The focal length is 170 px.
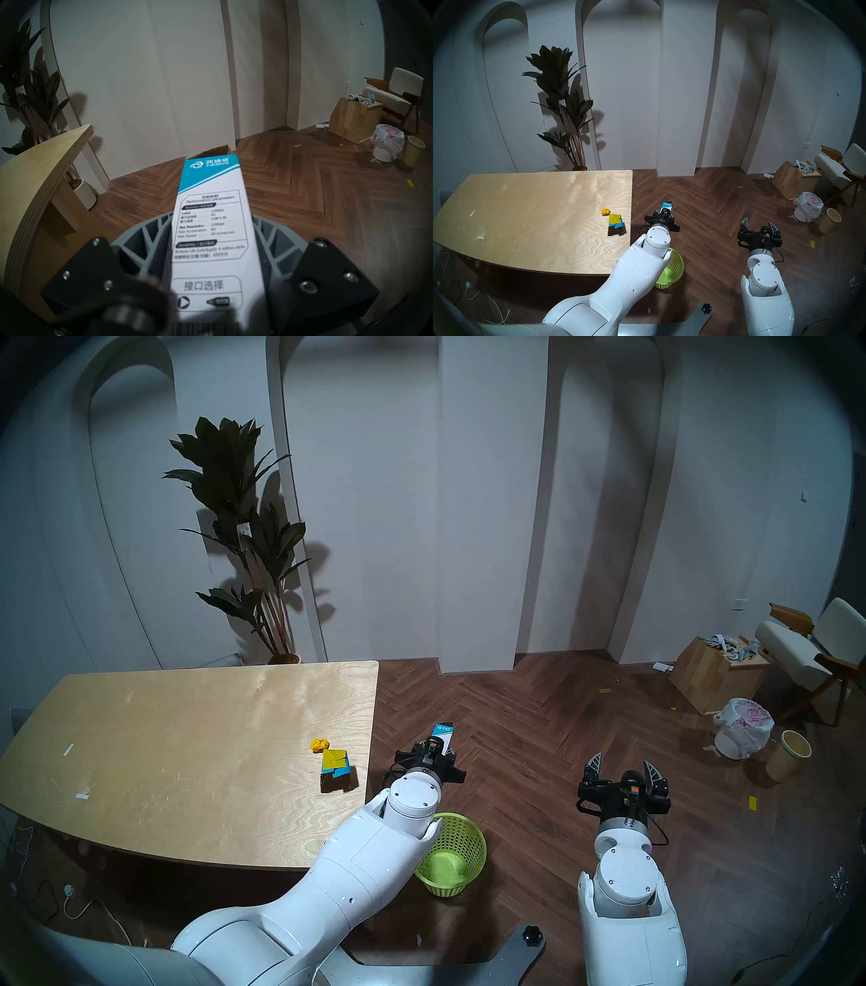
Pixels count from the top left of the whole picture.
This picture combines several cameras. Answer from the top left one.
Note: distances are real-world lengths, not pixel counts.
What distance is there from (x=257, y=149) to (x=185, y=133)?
70.4 centimetres

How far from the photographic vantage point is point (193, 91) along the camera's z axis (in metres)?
1.261

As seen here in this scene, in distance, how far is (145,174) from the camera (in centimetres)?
153.8

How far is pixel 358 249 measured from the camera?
2.176 ft

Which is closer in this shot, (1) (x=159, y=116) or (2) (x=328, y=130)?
(1) (x=159, y=116)

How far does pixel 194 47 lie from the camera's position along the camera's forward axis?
3.653 feet

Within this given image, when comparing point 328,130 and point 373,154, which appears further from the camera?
point 328,130

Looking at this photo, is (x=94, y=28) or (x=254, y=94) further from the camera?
(x=254, y=94)

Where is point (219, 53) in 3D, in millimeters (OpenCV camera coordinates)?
(55, -867, 1187)

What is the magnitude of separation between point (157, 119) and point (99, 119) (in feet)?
1.610

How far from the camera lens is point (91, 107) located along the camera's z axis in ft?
3.958

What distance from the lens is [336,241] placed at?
731 mm

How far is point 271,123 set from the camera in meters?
1.894

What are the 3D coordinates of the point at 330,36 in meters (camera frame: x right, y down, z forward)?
(1.276, -1.399, 1.403)

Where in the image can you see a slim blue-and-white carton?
(211,222)

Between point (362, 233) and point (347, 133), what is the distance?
3.831ft

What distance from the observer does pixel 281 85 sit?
1704 mm

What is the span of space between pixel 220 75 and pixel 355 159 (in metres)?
1.312
